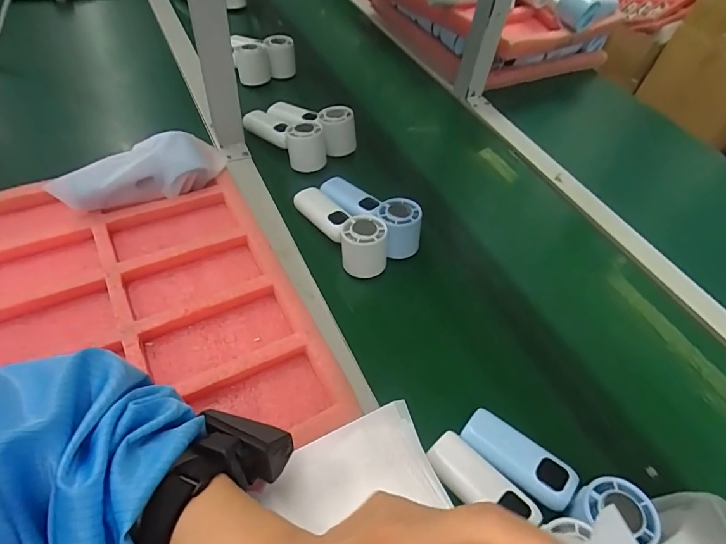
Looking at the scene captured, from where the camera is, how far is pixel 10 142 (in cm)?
99.8

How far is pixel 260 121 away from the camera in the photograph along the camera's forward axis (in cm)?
65.3

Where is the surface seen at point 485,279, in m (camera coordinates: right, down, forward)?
(0.174, 0.011, 0.627)

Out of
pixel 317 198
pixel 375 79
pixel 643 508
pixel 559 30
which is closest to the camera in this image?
pixel 643 508

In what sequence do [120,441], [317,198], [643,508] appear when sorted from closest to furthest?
1. [120,441]
2. [643,508]
3. [317,198]

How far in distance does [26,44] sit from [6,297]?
707 mm

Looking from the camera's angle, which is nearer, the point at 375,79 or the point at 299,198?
the point at 299,198

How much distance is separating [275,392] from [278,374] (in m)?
0.020

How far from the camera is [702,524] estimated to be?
34.8 centimetres

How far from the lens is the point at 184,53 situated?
34.86 inches

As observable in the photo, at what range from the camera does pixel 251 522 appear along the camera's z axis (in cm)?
24.5

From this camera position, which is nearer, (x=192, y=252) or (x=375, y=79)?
(x=192, y=252)

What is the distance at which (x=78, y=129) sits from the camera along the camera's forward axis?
37.90 inches

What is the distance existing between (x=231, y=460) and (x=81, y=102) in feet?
3.134

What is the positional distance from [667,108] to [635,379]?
1.918 m

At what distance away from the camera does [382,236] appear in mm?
497

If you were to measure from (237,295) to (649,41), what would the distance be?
7.578 feet

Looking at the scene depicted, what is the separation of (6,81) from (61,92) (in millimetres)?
108

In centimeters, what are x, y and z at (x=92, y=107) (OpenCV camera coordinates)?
(-58.3, -35.5, 92.2)

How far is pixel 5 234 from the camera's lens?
465 mm

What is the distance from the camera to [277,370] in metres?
0.418

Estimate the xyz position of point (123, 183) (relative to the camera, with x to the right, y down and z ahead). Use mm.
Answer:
(-280, -104, 501)
